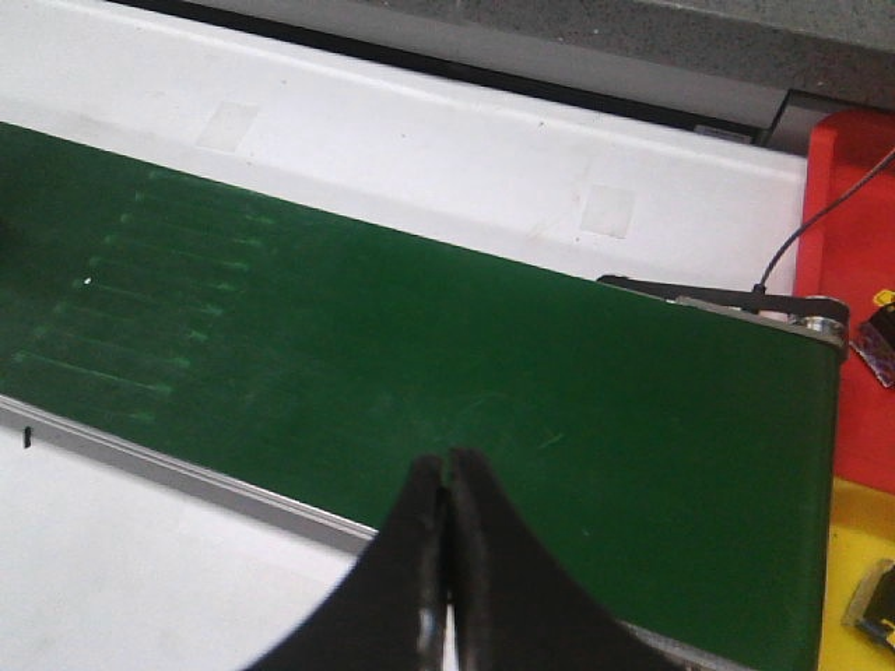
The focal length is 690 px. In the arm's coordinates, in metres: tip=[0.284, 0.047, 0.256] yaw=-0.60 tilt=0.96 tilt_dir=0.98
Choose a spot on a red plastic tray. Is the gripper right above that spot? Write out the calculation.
Red plastic tray: at (846, 255)
Where the gripper would land: (467, 662)
Error right in the image ≈ 0.236 m
Error up in the image ≈ 0.229 m
Image right, in the arm's axes = (cos(yaw), sin(yaw)) = (cos(-0.60), sin(-0.60)) = (0.825, -0.565)
Image up, in the arm's axes = (-sin(yaw), cos(yaw)) = (0.565, 0.825)
Move = error right × image right + error up × image up = 0.236 × (0.825, -0.565) + 0.229 × (0.565, 0.825) = (0.324, 0.056) m
Goal = tip + move = (0.284, 0.047) + (0.324, 0.056) = (0.608, 0.103) m
Length of the move = √(0.324² + 0.056²) = 0.329 m
Lined up (within 0.02 m)? 0.329 ≥ 0.02, so no
